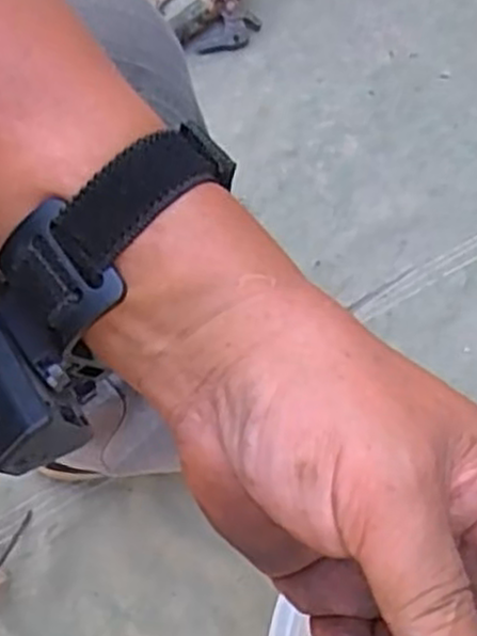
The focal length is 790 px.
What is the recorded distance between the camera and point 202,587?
2.249 feet

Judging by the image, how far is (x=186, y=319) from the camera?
0.23m

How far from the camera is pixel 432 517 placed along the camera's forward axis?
0.609 ft

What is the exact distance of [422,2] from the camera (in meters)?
0.92

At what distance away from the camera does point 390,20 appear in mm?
911

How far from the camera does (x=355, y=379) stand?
20.1 centimetres

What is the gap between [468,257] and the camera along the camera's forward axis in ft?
2.59

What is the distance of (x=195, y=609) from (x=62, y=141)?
1.778 ft

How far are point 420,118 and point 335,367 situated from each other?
714 millimetres

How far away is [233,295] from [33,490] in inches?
22.58

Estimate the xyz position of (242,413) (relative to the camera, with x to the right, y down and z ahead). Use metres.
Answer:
(0.002, 0.026, 0.207)

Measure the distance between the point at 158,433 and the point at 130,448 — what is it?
2.7 centimetres

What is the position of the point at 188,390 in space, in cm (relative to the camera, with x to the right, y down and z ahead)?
(-1.4, 2.2, 22.9)

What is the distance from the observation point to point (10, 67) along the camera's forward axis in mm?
240

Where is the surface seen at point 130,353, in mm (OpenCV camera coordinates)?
(-32, 12, 240)

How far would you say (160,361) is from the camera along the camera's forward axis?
23.3 centimetres
